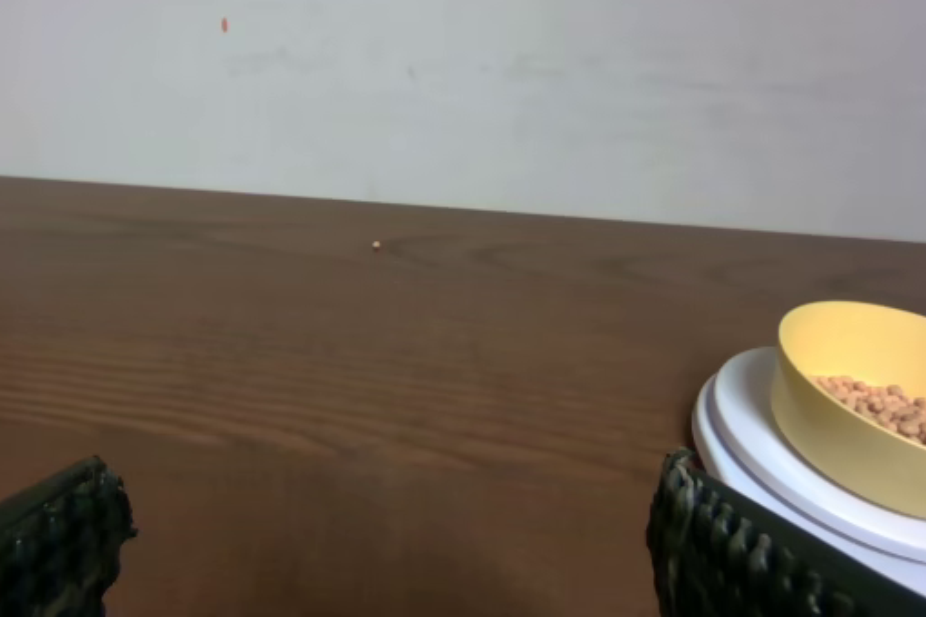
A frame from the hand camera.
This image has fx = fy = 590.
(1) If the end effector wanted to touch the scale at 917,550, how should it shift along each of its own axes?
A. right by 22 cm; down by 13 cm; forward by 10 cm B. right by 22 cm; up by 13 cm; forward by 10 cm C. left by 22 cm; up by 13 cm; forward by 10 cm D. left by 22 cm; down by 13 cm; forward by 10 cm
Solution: A
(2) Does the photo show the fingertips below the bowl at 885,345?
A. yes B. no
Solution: A
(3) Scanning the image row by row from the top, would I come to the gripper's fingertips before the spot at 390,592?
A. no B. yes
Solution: B
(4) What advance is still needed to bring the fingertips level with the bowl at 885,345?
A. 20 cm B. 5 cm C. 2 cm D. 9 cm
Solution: A
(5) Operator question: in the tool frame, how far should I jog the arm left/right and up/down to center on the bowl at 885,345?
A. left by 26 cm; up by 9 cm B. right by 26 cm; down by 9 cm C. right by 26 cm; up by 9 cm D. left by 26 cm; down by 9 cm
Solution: B
